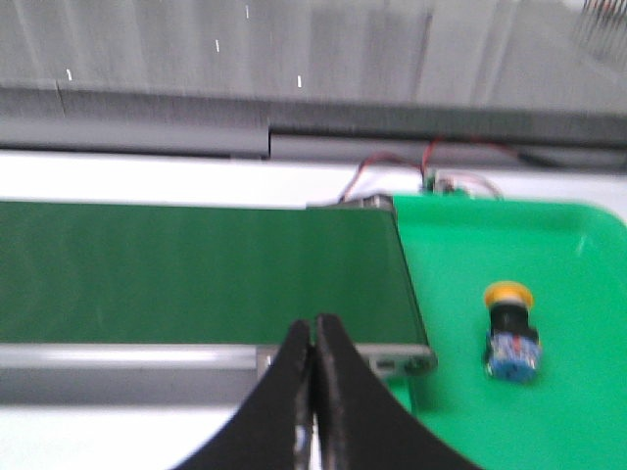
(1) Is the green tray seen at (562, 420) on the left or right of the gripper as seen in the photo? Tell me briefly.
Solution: Should be right.
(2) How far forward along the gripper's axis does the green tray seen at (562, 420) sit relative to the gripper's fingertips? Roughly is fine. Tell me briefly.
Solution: Roughly 18 centimetres ahead of the tips.
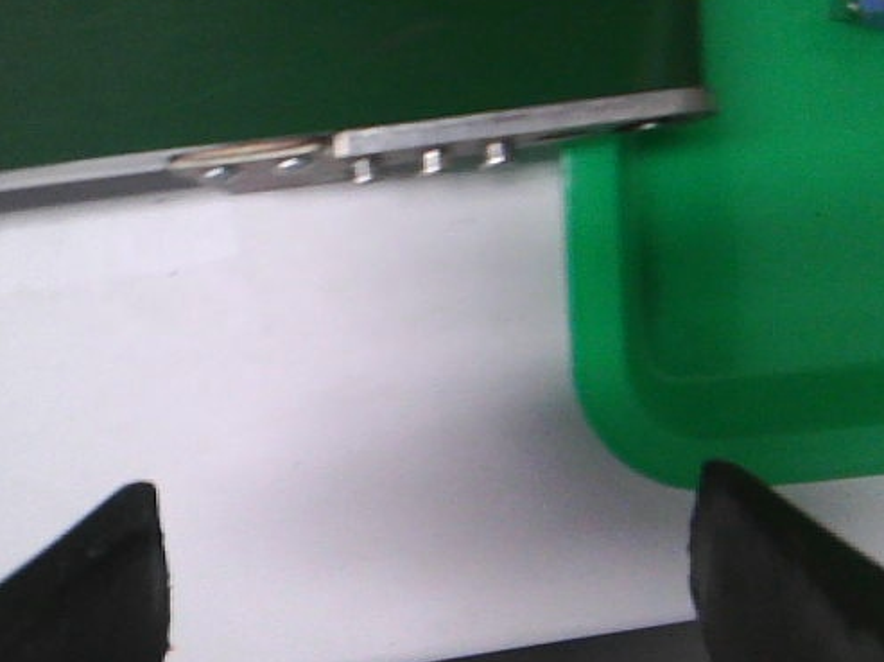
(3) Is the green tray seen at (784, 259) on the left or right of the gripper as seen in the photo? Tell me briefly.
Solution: Should be right.
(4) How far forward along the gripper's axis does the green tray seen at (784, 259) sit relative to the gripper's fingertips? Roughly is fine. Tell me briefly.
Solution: Roughly 15 centimetres ahead of the tips.
